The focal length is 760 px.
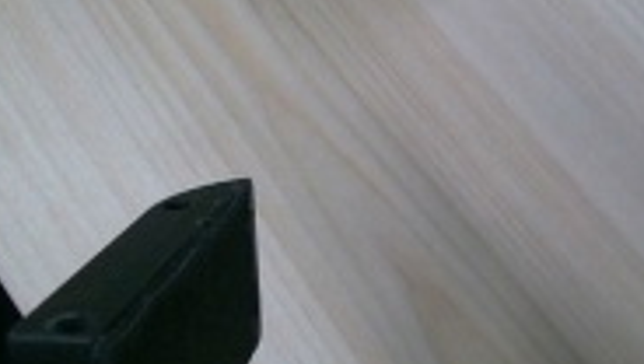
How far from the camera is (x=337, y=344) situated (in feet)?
0.51

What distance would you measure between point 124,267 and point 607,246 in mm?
101

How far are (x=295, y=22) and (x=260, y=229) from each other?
0.153 feet

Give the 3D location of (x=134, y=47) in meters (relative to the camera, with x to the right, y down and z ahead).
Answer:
(-0.041, -0.030, 0.181)

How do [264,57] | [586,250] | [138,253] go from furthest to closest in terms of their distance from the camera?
[264,57]
[586,250]
[138,253]

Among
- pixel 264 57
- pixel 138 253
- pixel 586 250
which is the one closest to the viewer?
pixel 138 253

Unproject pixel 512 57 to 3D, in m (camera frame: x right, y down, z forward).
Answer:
(0.041, -0.027, 0.159)

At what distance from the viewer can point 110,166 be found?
0.577ft

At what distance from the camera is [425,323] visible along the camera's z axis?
15.2 cm

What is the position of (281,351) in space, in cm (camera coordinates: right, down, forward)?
(-0.7, 3.4, 15.8)

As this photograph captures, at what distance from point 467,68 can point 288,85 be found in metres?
0.04

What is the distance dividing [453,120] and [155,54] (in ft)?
0.23

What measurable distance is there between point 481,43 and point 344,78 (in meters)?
0.03

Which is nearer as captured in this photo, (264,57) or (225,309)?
(225,309)

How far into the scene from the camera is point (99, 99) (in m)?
0.18

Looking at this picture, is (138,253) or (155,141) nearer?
(138,253)

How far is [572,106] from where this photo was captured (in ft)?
0.50

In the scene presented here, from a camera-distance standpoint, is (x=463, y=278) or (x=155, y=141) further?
(x=155, y=141)

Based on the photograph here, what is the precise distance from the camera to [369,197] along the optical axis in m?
0.16

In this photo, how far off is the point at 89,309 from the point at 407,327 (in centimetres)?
9.1

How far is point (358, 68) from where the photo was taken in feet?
0.55

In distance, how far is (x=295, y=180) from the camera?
0.541 feet

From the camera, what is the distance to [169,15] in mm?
181
